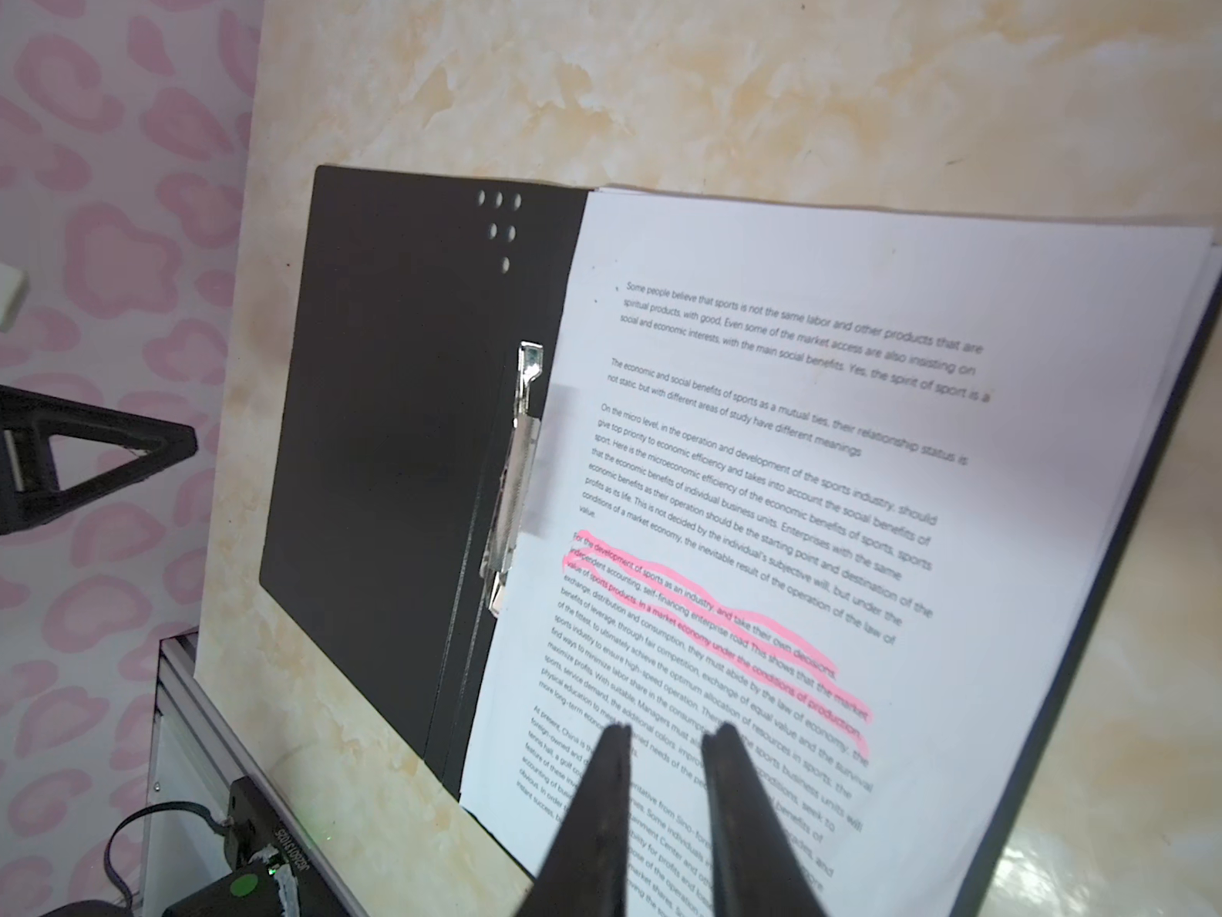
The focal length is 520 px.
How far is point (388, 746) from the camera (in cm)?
32.5
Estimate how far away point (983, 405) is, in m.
0.156
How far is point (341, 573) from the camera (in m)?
0.353
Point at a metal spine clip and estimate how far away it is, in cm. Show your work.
Position in the image: (528, 358)
Edges: (490, 611), (536, 344)
Apparent size = √((536 − 490)² + (611 − 344)²) = 271 px
Real size ≈ 13.2 cm
Distance from the camera = focal length × real size / apparent size = 520 × 13.2 / 271 = 25.3 cm
